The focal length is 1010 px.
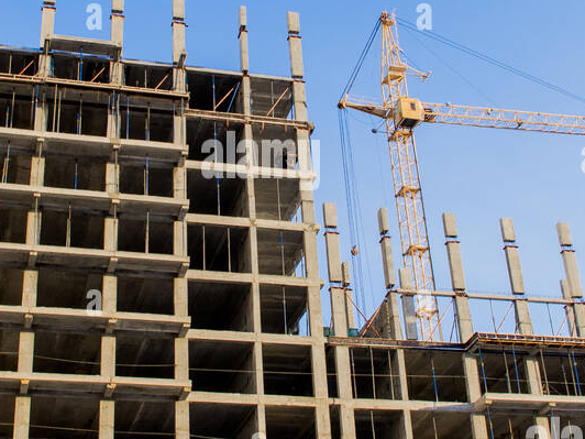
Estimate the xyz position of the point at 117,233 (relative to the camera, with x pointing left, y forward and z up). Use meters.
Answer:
(9.33, 53.39, -0.75)

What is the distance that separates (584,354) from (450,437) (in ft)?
31.3

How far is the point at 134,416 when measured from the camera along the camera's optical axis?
51.7 meters

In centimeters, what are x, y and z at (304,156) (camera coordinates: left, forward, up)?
(-65, 5947, 369)

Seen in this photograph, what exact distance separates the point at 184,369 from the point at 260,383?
4087 millimetres

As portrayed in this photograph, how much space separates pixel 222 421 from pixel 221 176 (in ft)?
46.6

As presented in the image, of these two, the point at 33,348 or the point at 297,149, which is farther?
the point at 297,149

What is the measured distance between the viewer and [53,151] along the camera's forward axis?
5456 centimetres

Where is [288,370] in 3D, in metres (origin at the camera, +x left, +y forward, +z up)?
(0.25, 56.89, -8.45)

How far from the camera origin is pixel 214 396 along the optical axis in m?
51.1

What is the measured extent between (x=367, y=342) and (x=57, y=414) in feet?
56.5

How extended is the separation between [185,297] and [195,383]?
884 cm

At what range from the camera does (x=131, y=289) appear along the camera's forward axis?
54586mm

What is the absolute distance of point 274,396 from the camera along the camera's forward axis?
5212 cm

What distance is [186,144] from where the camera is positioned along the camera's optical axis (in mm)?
56685

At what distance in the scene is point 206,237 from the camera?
196ft

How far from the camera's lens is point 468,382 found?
5791 cm

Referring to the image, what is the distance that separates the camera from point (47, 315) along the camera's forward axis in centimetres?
4920

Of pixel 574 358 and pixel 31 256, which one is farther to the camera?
pixel 574 358

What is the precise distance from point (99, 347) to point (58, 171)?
10.9 metres

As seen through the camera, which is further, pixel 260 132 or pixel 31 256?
pixel 260 132
